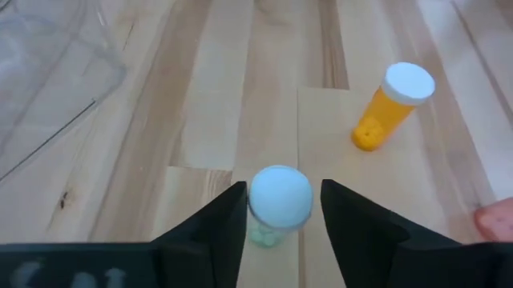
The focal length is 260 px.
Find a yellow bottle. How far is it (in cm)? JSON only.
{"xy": [406, 88], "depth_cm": 13.6}
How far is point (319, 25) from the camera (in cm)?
25.7
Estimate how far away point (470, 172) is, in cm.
18.2
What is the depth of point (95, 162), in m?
0.175
